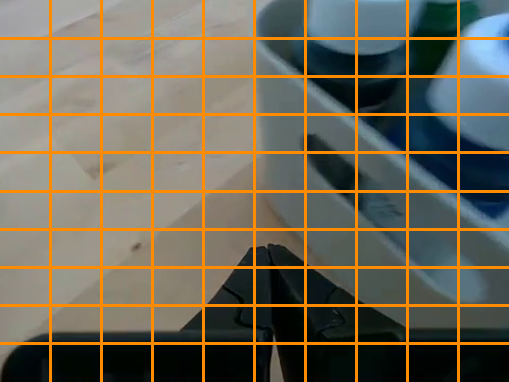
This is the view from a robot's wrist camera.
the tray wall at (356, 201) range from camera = 11cm
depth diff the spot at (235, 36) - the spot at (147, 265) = 10cm
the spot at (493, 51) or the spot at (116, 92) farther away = the spot at (116, 92)
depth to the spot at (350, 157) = 9cm
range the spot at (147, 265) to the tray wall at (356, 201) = 9cm
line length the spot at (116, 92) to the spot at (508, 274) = 21cm
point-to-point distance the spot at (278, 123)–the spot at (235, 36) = 16cm
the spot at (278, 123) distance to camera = 11cm
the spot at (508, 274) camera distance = 8cm
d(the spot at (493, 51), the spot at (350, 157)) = 4cm
